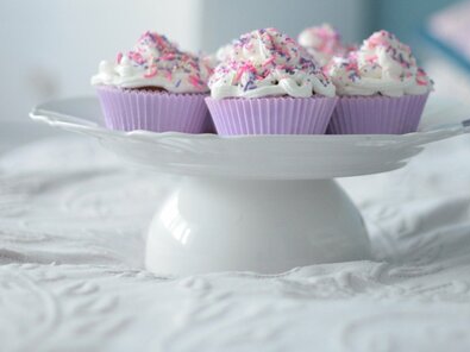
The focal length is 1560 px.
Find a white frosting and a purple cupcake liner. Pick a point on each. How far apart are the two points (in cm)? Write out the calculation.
White frosting: pixel (268, 69), depth ≈ 86.7 cm
Purple cupcake liner: pixel (271, 115), depth ≈ 86.9 cm
Offset across the image ≈ 2.6 cm
Depth offset = 86.9 - 86.7 = 0.2 cm
Total distance = √(offset across the image² + depth offset²) = √(2.6² + 0.2²) = 2.6 cm
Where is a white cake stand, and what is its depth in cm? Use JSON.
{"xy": [258, 188], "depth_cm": 88.9}
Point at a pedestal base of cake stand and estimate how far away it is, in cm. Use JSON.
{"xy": [255, 227], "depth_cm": 88.0}
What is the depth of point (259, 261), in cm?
87.6
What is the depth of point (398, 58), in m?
0.921
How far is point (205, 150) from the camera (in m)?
0.837
